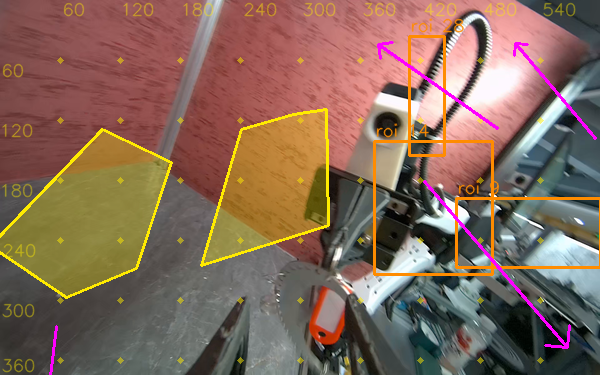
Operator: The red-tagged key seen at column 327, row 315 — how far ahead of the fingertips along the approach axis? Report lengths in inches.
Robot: 1.2
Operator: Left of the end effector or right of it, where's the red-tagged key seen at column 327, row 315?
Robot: right
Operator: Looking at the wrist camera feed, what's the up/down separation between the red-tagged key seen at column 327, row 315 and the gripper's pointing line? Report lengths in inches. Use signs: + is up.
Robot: -2.0
